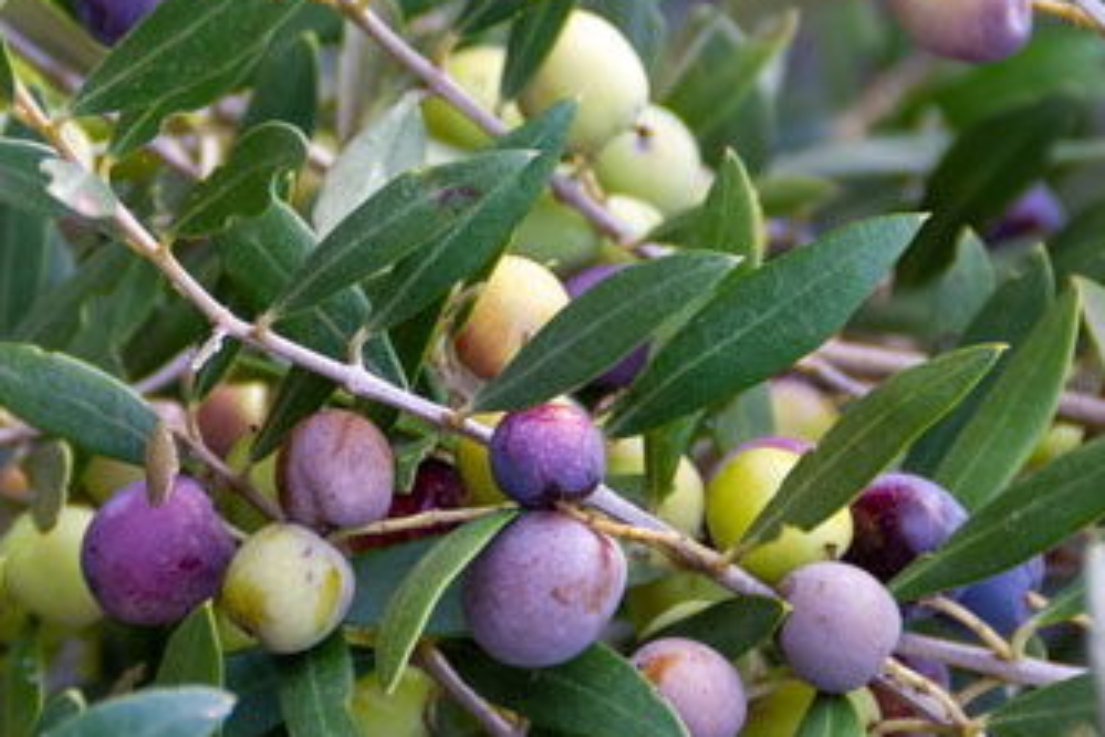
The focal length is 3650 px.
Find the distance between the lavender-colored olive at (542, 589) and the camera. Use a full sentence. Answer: The lavender-colored olive at (542, 589) is at a depth of 382 millimeters.
